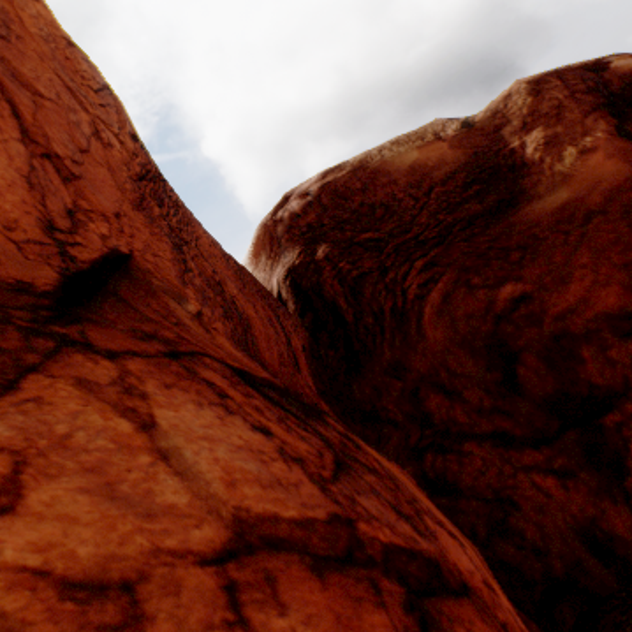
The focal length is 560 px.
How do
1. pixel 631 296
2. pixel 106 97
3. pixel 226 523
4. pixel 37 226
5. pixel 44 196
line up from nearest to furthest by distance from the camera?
pixel 226 523 → pixel 37 226 → pixel 44 196 → pixel 106 97 → pixel 631 296

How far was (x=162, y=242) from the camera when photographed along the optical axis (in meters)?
7.40

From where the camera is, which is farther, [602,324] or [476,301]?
[476,301]

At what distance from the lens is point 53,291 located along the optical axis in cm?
433

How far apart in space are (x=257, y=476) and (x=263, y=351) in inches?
164

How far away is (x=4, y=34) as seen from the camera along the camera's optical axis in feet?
21.6

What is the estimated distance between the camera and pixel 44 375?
3080mm

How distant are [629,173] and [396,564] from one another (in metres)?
10.6

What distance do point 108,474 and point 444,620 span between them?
1.87 metres

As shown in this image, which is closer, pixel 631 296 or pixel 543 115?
pixel 631 296

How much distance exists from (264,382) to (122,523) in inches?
115

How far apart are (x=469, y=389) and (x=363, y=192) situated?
5.68 m

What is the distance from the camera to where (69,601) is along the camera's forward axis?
195cm

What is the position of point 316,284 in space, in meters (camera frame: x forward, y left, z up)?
(13.61, 0.07, 0.81)

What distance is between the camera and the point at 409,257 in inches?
515

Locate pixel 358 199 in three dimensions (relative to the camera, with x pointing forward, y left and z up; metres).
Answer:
(14.68, -1.03, 3.06)

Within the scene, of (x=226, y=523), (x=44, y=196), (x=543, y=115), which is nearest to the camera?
(x=226, y=523)

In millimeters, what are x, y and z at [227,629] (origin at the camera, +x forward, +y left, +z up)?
(2209, 342, -1123)

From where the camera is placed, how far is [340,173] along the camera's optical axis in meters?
15.3

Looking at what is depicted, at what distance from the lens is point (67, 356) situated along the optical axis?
3418 millimetres

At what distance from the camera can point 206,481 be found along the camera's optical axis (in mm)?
2940

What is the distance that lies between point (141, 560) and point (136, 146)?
7984 mm

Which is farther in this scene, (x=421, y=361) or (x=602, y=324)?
(x=421, y=361)
